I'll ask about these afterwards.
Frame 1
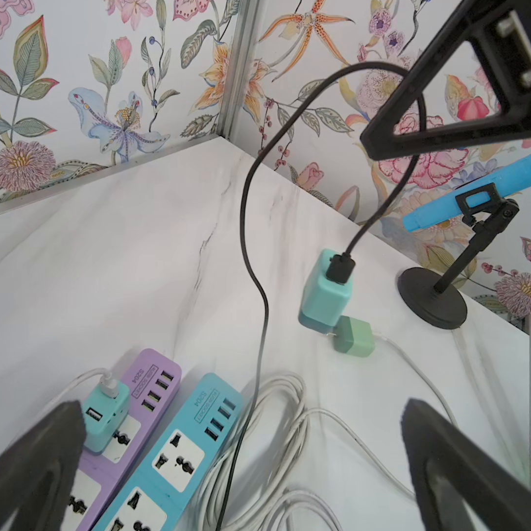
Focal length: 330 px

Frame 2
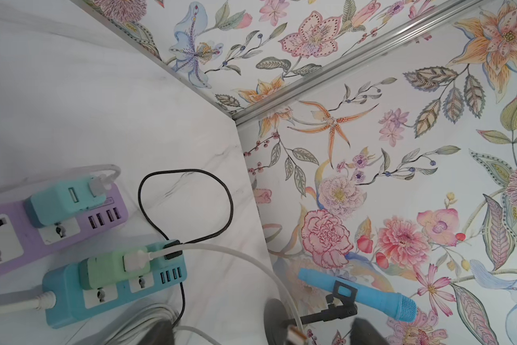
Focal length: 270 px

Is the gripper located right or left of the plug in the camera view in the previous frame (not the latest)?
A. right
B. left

A

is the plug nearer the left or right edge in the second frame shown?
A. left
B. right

A

